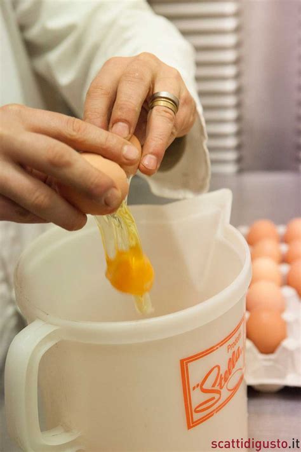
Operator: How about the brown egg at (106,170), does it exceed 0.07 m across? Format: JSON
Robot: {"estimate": false}
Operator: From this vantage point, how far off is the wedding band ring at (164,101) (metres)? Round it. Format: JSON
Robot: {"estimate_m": 0.54}
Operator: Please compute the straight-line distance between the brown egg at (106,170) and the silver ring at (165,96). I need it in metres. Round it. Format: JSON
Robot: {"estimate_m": 0.12}
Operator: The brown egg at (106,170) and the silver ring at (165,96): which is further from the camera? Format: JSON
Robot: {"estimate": "silver ring"}
